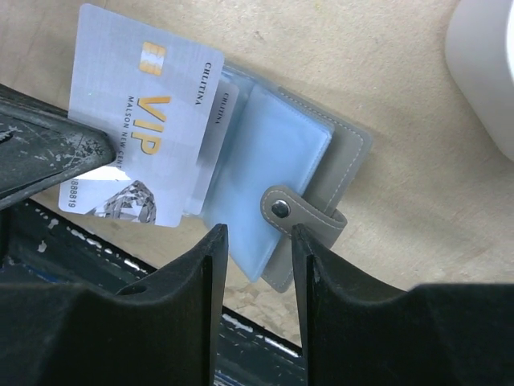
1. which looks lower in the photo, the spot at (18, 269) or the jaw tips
The spot at (18, 269).
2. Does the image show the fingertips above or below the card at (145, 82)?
Below.
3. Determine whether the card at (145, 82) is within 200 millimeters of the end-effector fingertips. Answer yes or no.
Yes.
